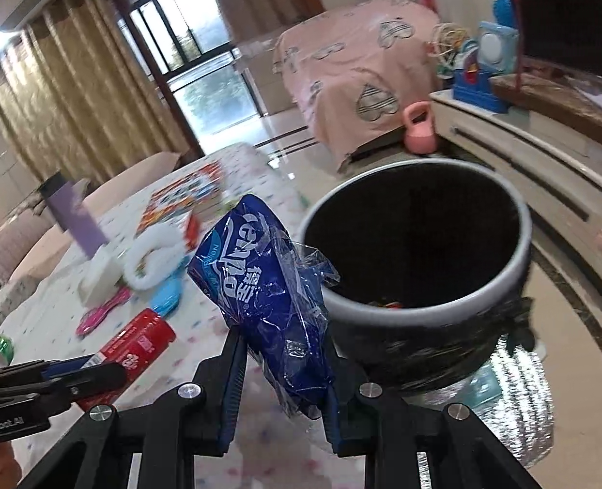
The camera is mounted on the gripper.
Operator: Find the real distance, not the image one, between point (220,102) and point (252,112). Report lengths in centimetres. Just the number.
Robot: 42.6
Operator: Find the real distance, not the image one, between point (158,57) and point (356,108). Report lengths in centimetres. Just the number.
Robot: 310.4
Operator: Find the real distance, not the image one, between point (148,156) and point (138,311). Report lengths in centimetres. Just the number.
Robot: 225.3
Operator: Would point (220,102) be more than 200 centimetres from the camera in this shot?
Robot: Yes
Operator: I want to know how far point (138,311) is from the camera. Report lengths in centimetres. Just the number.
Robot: 31.3
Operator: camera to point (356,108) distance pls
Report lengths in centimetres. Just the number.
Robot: 130.4
